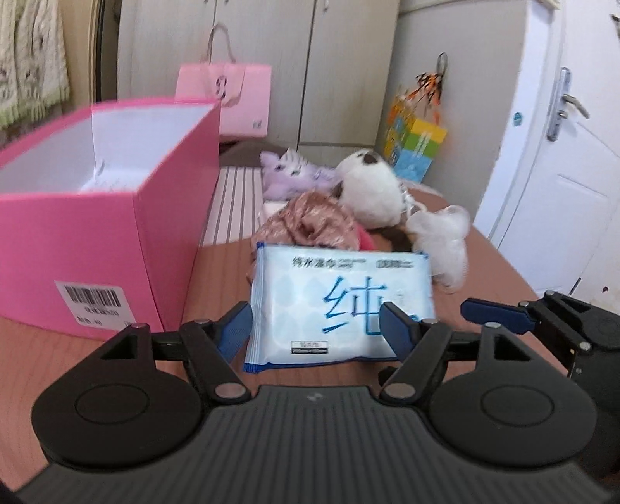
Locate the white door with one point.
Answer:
[562,186]

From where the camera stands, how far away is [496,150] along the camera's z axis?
573 millimetres

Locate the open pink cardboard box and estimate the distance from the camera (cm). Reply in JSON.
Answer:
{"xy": [78, 232], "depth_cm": 10.0}

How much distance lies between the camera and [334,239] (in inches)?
7.27

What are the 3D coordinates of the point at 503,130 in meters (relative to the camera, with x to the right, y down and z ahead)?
(0.452, -0.258, 0.541)

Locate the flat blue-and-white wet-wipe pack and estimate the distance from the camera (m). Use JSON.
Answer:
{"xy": [340, 306], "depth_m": 0.146}

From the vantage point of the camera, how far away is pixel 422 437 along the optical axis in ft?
0.140

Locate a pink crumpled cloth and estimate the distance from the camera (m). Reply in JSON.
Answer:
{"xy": [310, 224], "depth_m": 0.185}

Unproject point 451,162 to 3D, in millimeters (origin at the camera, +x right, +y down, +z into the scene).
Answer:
(394, -220, 738)

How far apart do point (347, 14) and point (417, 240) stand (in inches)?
39.96

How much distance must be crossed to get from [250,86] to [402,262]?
0.852 m

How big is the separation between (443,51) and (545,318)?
912 mm

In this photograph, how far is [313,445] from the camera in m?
0.043

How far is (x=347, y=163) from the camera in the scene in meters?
0.283

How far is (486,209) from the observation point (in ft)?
2.144

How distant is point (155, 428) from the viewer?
0.041 metres

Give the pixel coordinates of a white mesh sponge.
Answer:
[442,240]

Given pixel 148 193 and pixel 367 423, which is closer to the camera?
pixel 367 423

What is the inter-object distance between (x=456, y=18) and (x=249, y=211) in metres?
0.875

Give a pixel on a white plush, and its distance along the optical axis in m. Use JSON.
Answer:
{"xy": [370, 193], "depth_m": 0.272}

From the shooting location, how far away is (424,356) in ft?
0.239

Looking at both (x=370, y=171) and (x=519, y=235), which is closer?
(x=370, y=171)

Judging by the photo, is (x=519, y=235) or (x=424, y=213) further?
(x=519, y=235)
